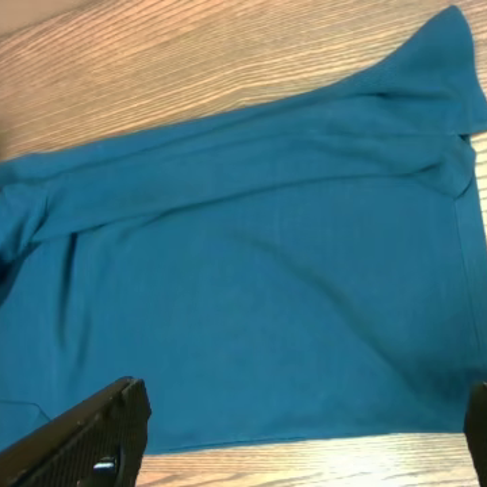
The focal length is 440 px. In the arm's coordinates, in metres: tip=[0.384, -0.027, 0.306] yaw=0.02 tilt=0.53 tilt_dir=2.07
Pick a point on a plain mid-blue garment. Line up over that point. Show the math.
Plain mid-blue garment: pixel (230, 256)
Spot straight below the gripper: (398, 290)
Gap right in the image ≈ -0.167 m
Gap up in the image ≈ 0.030 m
Image right, in the arm's axes = (cos(yaw), sin(yaw)) = (cos(0.02), sin(0.02)) = (1.000, 0.020)
Image up, in the arm's axes = (-sin(yaw), cos(yaw)) = (-0.020, 1.000)
Move = gap right · image right + gap up · image up = -0.167 · (1.000, 0.020) + 0.030 · (-0.020, 1.000) = (-0.168, 0.027) m
New position = tip + move = (0.384, -0.027) + (-0.168, 0.027) = (0.216, 0.000) m
Length of the move = √((-0.168)² + 0.027²) = 0.170 m
Lined up before moving (within 0.02 m)? 0.170 ≥ 0.02, so no
